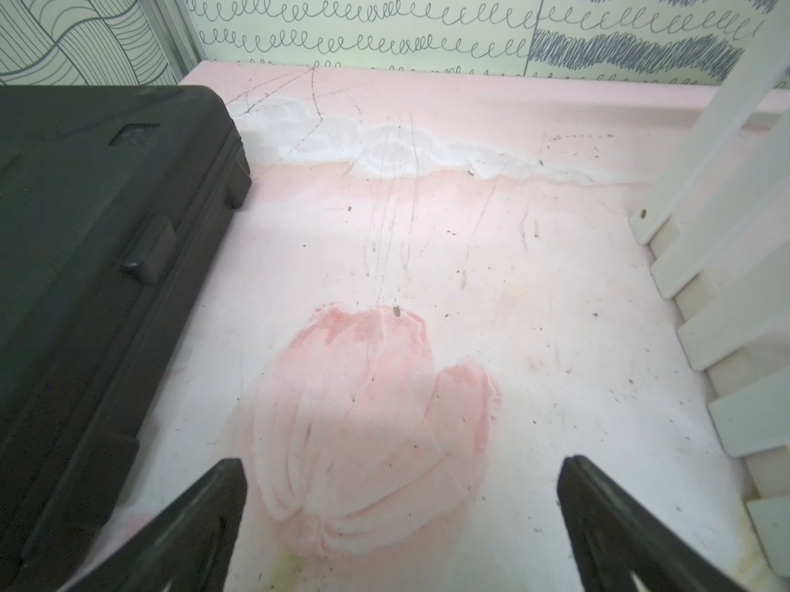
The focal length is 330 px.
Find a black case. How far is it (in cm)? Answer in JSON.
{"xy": [90, 186], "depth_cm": 14.6}
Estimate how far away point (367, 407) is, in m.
0.15
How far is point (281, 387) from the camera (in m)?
0.16
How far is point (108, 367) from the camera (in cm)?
12.6
